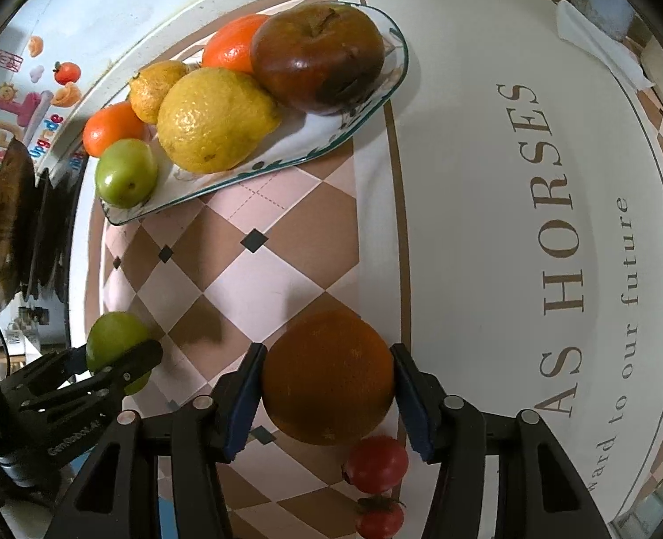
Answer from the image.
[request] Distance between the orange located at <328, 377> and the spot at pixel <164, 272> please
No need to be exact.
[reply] 0.16 meters
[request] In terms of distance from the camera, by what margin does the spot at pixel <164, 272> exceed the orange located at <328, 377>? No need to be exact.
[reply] 0.10 meters
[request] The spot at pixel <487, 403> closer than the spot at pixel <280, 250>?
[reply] Yes
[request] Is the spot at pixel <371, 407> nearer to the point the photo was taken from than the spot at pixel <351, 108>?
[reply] Yes
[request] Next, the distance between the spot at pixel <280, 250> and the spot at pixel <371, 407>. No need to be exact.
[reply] 0.10 meters
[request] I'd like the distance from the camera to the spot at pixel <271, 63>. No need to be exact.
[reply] 0.09 meters
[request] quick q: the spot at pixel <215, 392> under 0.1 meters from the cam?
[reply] Yes
